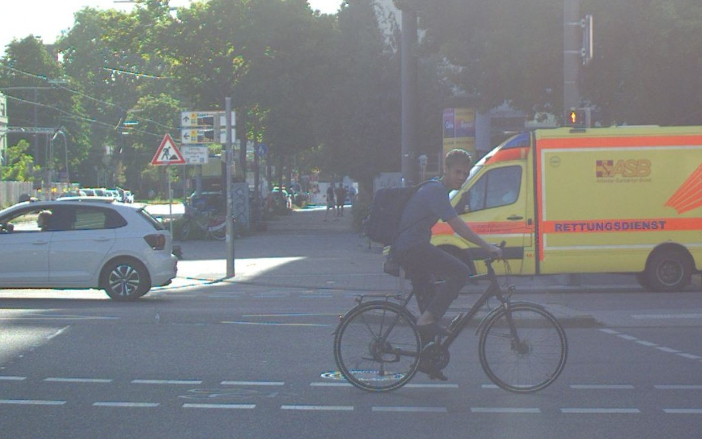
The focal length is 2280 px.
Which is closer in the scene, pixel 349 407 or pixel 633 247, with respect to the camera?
pixel 349 407

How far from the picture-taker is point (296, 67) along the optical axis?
75.8 m

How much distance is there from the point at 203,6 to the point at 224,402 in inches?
2454

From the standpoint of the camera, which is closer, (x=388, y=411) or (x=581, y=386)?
(x=388, y=411)

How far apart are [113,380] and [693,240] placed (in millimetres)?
20357

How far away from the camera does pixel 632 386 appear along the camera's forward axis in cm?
1831

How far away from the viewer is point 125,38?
79.0 metres

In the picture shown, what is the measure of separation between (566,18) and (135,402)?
33.0 meters

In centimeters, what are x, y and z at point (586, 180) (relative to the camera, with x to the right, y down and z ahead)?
(386, -63, 3718)

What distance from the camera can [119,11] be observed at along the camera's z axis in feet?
261

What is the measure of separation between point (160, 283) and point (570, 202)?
827 cm

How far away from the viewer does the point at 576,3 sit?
149ft

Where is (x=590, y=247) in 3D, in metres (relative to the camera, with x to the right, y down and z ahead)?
(3.92, 0.45, 37.18)

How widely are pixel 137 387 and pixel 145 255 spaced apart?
14.2m

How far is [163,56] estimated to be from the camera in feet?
261

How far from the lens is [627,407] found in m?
16.8

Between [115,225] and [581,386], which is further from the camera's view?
[115,225]

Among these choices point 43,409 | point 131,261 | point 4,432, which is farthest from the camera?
point 131,261

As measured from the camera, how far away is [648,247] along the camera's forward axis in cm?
3728

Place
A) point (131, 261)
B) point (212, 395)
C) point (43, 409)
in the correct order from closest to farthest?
point (43, 409)
point (212, 395)
point (131, 261)

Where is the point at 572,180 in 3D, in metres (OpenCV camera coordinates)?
(3.63, -0.63, 37.23)

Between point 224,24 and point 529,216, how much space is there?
41455 mm

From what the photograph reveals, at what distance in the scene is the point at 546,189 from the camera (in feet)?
122
